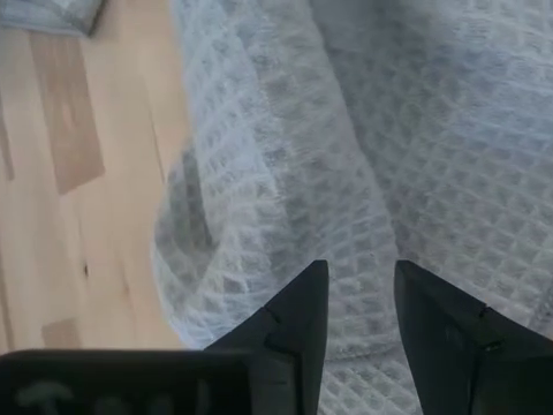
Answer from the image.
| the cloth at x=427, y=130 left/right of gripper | Right. |
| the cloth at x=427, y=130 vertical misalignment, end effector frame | Up 1.4in. |
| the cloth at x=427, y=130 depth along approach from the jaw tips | 1.6in. |
